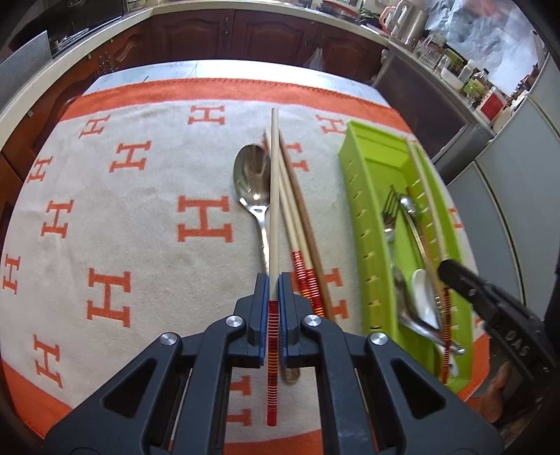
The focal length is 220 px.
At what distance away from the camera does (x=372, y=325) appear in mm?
143

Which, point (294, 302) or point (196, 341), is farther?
point (294, 302)

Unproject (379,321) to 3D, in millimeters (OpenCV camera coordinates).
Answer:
(78, 76, 134)

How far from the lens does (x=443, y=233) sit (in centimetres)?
18.4

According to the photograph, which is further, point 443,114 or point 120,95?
point 443,114

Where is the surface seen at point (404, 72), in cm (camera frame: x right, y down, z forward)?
(57.4, -64.7, 65.1)

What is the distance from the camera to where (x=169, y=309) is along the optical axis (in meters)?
0.136

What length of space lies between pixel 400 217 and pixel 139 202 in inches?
10.92

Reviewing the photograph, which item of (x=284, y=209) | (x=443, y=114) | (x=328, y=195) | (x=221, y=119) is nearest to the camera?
(x=284, y=209)

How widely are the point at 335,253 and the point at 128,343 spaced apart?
0.625ft

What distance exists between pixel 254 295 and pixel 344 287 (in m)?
0.103

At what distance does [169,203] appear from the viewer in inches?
6.95

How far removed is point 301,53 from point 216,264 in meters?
1.013

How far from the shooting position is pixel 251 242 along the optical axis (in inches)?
6.91

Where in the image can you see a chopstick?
[274,196]

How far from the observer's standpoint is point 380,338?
63 millimetres

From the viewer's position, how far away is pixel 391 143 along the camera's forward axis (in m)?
0.236

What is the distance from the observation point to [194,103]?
0.824ft
